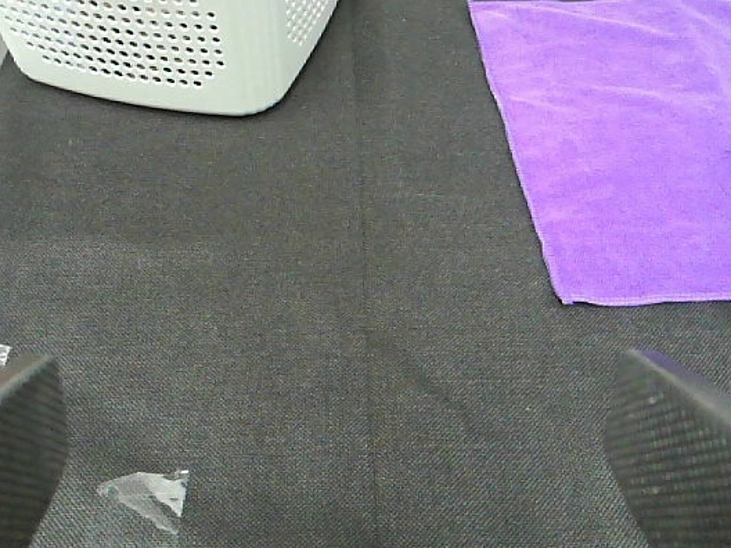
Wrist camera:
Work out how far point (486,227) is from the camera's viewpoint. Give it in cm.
46.0 cm.
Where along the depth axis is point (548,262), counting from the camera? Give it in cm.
44.4 cm.
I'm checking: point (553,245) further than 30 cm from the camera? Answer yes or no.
Yes.
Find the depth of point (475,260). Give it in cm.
44.3 cm.
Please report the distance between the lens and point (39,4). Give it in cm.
45.7 cm.
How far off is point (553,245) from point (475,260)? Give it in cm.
5.3 cm.
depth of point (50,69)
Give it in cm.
50.9 cm.
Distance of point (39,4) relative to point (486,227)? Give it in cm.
34.4 cm.
